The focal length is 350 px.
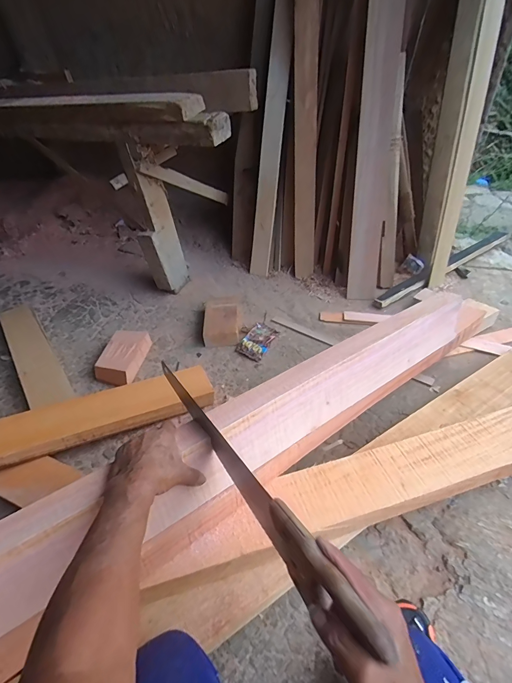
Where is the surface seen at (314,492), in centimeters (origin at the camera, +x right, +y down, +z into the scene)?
(11.2, 28.8, 67.1)

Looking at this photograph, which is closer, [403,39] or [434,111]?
[403,39]

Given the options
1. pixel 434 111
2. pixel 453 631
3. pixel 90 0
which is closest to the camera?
pixel 453 631

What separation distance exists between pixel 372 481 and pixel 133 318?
3.587 feet

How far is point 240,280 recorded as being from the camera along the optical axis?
154.6cm

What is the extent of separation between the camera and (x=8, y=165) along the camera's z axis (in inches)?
87.15

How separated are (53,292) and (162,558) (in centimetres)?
140.9

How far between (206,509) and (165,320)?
2.997ft

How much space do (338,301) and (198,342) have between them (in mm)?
566

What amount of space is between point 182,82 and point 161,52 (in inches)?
15.00

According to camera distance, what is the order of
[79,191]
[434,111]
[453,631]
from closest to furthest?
1. [453,631]
2. [434,111]
3. [79,191]

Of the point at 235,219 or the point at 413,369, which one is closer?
the point at 413,369

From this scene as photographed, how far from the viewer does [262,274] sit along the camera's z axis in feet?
5.071

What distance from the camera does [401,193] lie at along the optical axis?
139.5 centimetres

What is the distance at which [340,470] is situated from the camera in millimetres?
702

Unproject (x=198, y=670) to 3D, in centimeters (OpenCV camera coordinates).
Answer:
(-7.5, 43.2, 46.2)

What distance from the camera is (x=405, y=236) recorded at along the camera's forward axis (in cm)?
148.6

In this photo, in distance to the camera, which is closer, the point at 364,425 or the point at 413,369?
the point at 413,369

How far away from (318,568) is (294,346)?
0.920m

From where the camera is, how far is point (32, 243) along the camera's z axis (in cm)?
183.7

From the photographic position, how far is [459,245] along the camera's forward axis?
5.560 feet

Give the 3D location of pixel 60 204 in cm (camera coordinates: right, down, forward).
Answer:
(-109.8, -77.0, 197.6)

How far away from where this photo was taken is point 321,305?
1.381m
